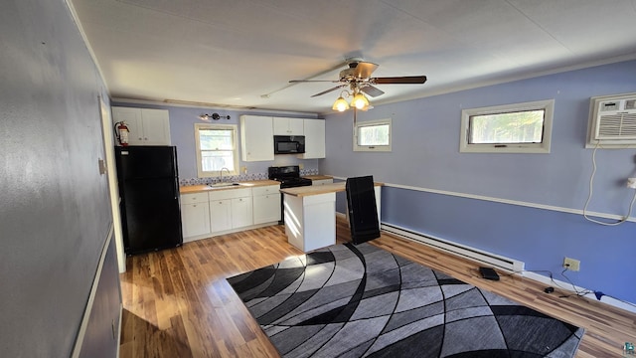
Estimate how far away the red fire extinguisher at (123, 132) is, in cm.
363.3
